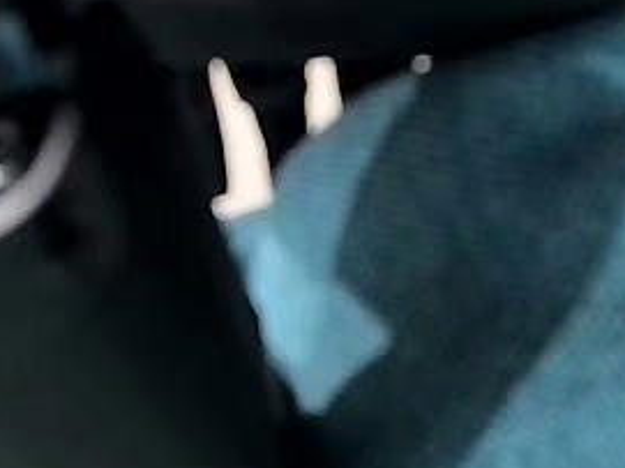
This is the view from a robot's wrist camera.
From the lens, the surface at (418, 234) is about 0.09 m away.
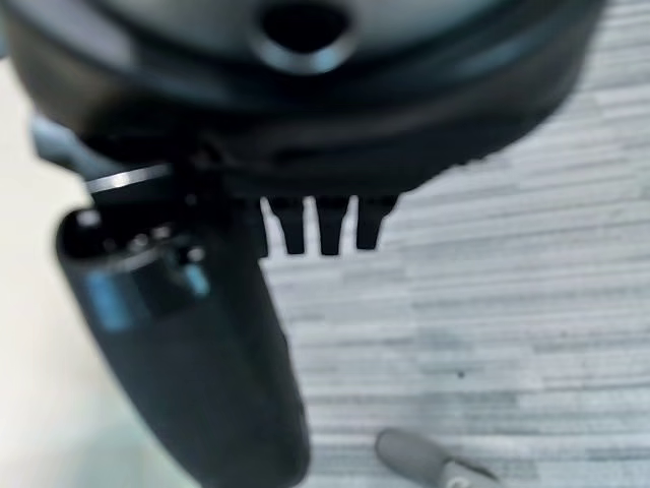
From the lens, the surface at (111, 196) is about 0.06 m away.
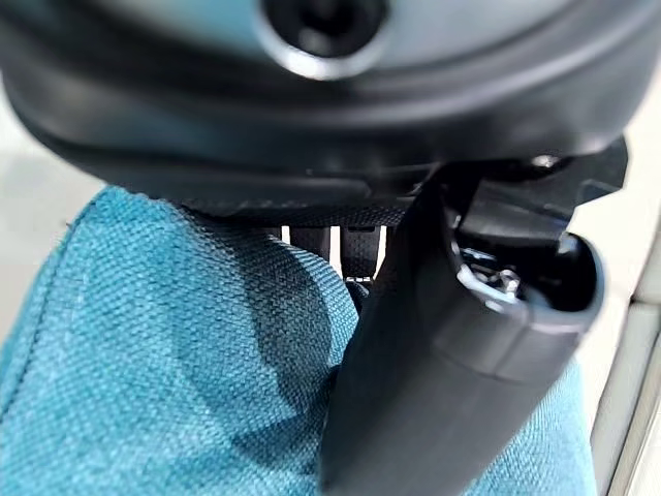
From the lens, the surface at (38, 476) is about 0.07 m away.
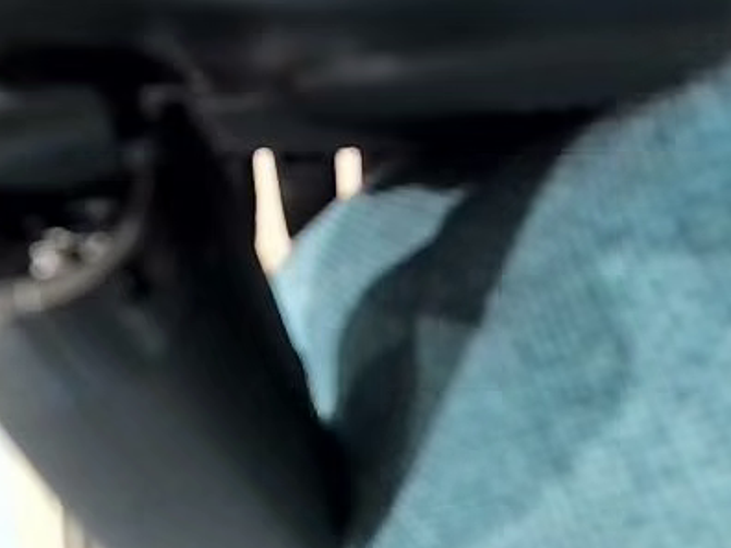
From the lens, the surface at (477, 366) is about 0.08 m away.
